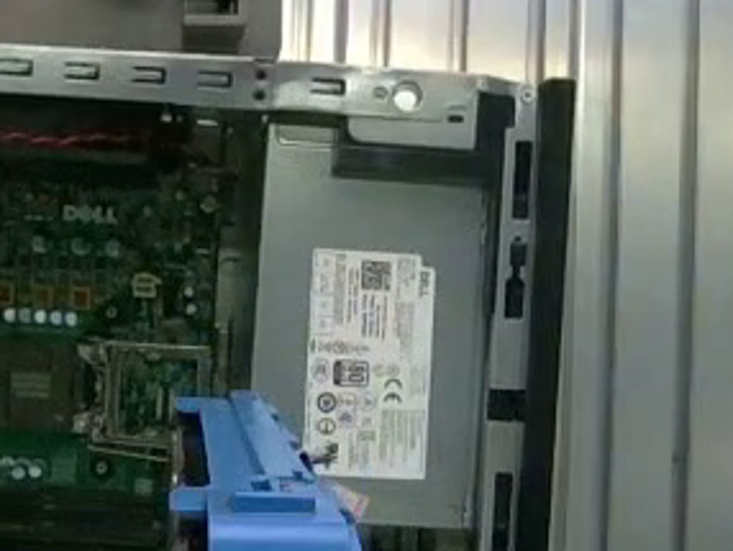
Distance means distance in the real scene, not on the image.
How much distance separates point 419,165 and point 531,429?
0.317 feet

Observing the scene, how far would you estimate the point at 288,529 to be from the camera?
132 mm

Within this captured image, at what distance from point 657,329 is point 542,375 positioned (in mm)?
214

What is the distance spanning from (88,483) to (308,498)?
0.36 m

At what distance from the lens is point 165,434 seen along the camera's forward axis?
0.48 meters

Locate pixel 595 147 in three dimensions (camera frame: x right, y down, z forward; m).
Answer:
(0.114, -0.066, 0.544)

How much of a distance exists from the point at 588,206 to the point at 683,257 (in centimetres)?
5.6

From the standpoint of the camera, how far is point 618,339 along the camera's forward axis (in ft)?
1.79

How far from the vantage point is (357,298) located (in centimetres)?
35.5

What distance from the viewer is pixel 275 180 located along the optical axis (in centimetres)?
35.1

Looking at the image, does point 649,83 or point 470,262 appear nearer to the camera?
point 470,262

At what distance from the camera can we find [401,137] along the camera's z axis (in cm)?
34.7

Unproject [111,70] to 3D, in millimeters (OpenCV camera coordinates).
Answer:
(-83, -68, 325)

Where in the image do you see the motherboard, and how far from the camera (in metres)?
(19,321), 0.467 metres

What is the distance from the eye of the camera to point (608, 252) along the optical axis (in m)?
0.55

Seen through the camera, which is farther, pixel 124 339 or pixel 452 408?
pixel 124 339

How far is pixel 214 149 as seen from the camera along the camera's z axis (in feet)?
1.40

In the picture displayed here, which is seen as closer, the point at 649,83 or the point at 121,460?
the point at 121,460
